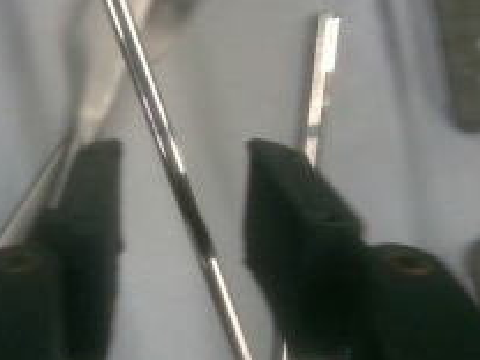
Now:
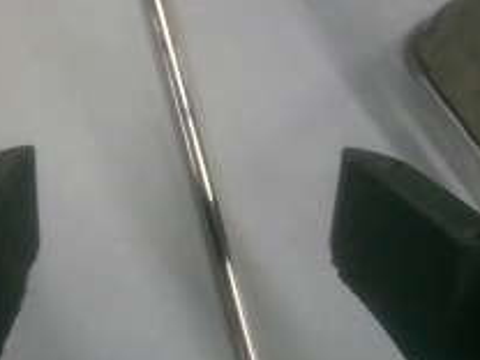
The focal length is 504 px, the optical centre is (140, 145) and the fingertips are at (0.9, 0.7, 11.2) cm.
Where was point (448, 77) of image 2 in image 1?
out of view
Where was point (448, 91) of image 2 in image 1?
out of view
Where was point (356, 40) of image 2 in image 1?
[435, 231]
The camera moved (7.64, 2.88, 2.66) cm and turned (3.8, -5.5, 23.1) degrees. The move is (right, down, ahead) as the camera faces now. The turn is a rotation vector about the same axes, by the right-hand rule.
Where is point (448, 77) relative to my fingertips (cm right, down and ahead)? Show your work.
Match in image 1: out of view, so can't triangulate
Estimated depth ≈ 15.2 cm
Right of the camera = (x − centre x) × depth / focal length = (448 − 140) × 15.2 / 504 = 9.3 cm
Down from the camera = (y − centre y) × depth / focal length = (77 − 145) × 15.2 / 504 = -2.1 cm
Offset = (right, down, depth) − fingertips = (9.3, -2.1, 15.2) − (0.9, 0.7, 11.2) = (8.4, -2.8, 4.0) cm
Between the fingers? no
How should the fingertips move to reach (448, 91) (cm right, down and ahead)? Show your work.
Match in image 1: out of view, so can't triangulate
Estimated depth ≈ 15.6 cm
Right of the camera ≈ 9.7 cm
Down from the camera ≈ -1.7 cm
Offset = (right, down, depth) − fingertips = (9.7, -1.7, 15.6) − (0.9, 0.7, 11.2) = (8.8, -2.4, 4.4) cm
Between the fingers? no
